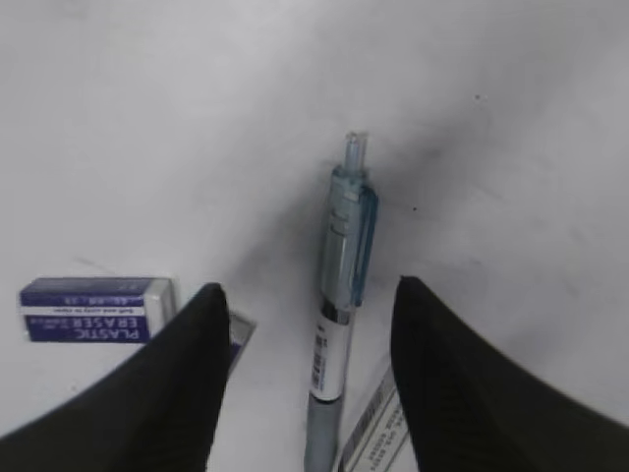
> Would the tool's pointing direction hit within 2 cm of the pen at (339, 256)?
Yes
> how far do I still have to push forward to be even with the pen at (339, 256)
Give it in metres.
0.032 m
